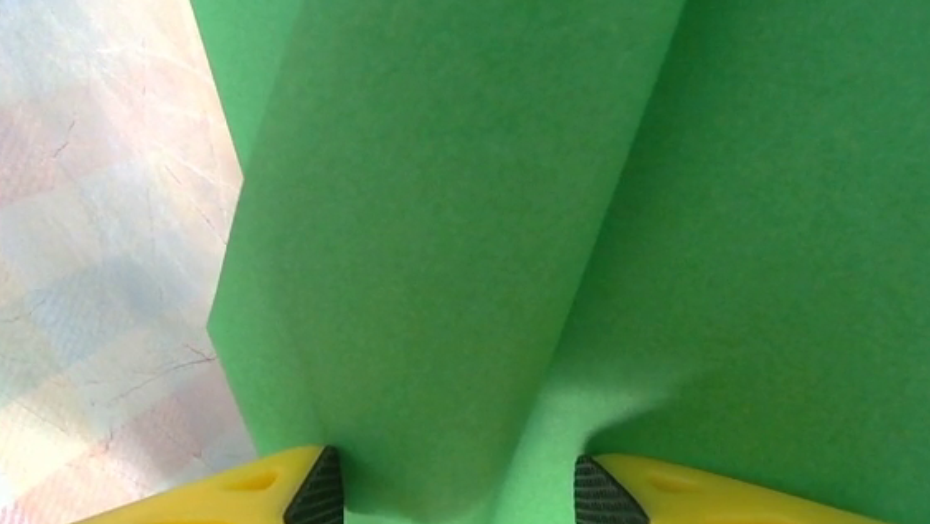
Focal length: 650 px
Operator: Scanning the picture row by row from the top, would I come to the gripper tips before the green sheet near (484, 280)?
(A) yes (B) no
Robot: (B) no
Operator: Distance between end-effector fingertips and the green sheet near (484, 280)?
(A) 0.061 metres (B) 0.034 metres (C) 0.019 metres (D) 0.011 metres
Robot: (B) 0.034 metres
